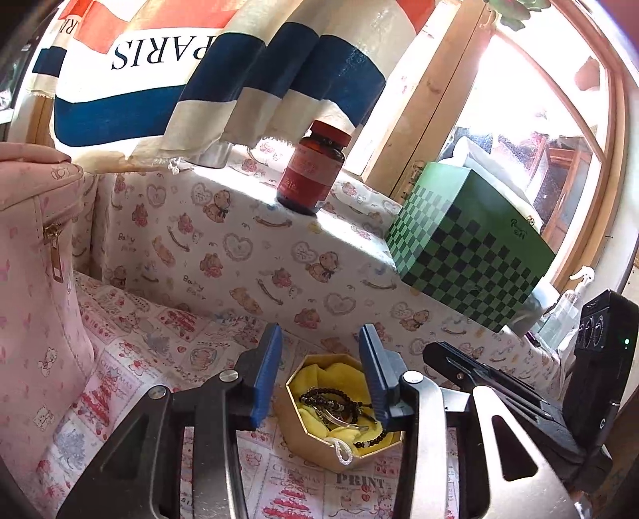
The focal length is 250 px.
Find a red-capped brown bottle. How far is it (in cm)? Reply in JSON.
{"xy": [314, 171], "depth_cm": 24.4}
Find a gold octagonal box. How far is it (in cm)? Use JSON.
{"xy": [303, 435], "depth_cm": 15.9}
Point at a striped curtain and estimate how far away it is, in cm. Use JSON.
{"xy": [199, 80], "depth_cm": 13.2}
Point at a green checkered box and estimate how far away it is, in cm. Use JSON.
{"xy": [467, 255], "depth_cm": 21.6}
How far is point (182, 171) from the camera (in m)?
0.23
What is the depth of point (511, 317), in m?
0.24
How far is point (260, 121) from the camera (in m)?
0.17
